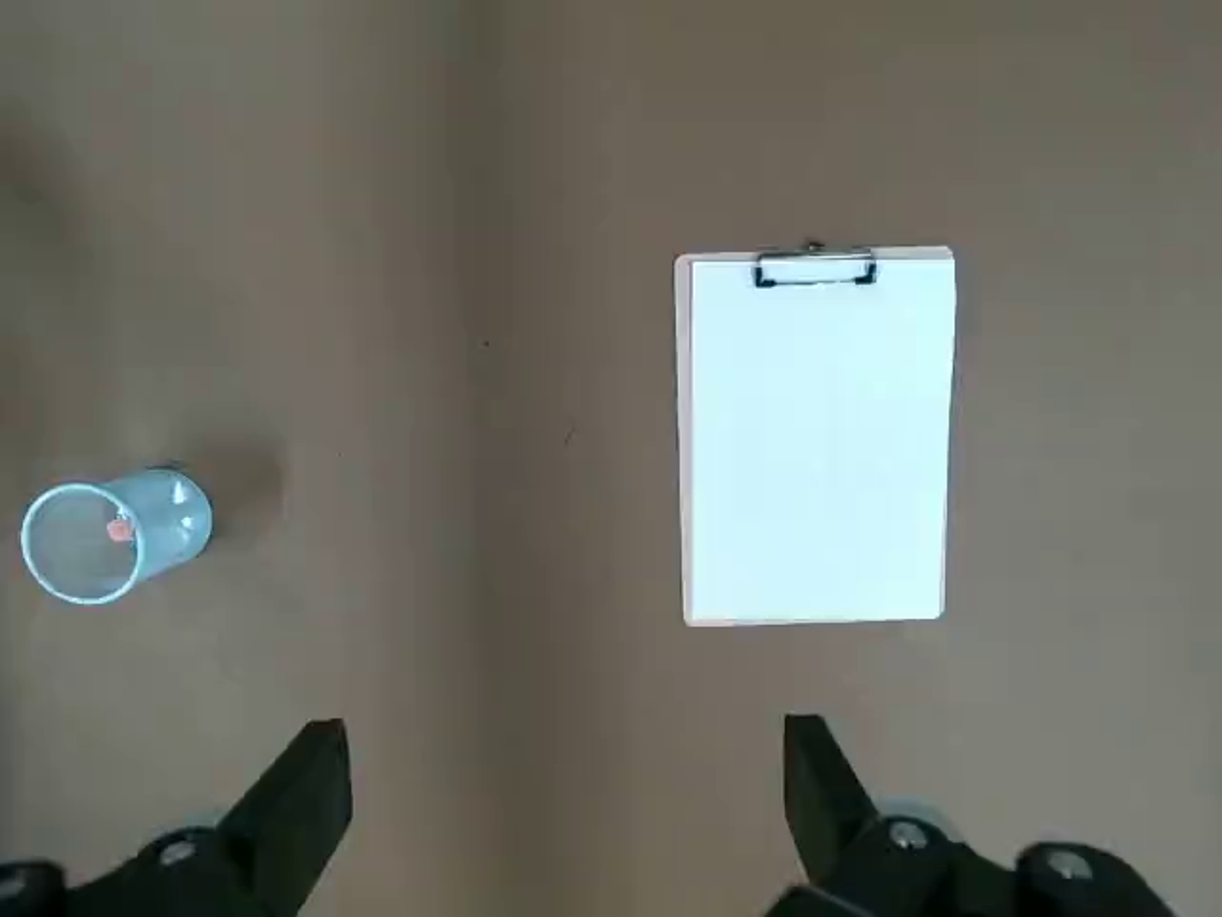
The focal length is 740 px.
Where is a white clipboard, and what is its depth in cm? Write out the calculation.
Position in the image: (816, 440)
Opposite edges: (814, 248), (820, 621)
Apparent size = sqrt((820 - 814)**2 + (621 - 248)**2) = 373 px
Actual size ~ 30.9 cm
Distance = focal length * actual size / apparent size = 740 * 30.9 / 373 = 61.3 cm
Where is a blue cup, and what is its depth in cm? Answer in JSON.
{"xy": [105, 541], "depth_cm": 58.2}
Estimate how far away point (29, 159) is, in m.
0.587
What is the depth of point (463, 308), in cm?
59.8
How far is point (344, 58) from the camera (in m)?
0.572
